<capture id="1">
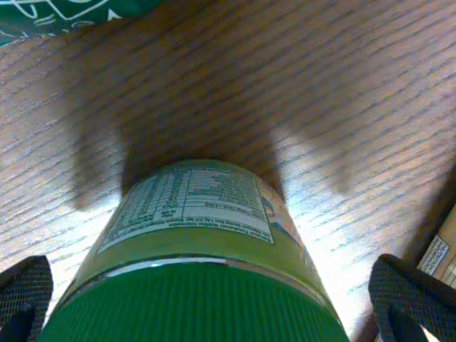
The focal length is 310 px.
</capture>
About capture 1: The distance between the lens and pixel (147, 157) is 111 mm.
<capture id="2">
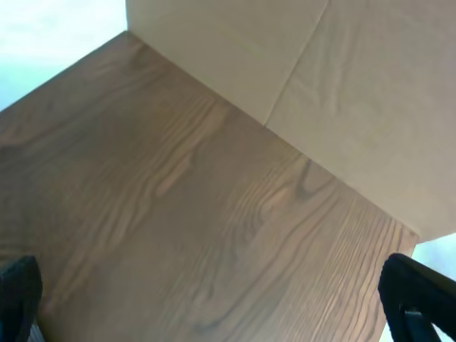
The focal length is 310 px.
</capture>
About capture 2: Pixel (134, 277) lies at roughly 500 mm from the camera.
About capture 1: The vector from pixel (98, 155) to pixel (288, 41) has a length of 76 mm.
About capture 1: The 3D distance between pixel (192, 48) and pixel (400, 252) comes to 115 mm.
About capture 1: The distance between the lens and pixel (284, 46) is 100 mm.
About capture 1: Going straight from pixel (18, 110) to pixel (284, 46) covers 92 mm.
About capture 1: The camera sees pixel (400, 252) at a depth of 130 mm.
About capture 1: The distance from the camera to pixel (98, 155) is 109 mm.
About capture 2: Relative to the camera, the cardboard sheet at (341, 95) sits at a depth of 524 mm.
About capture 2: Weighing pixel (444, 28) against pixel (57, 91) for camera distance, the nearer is pixel (444, 28).
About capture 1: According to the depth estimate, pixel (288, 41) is 99 mm from the camera.
